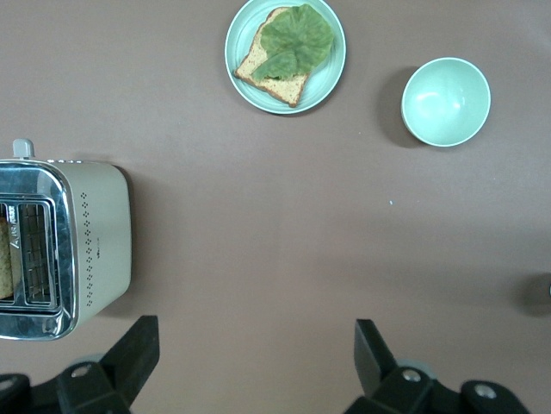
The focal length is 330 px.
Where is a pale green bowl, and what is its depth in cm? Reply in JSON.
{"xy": [446, 94], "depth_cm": 55.5}
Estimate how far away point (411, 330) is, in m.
0.617
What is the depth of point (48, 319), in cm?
47.0
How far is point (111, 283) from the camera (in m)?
0.549
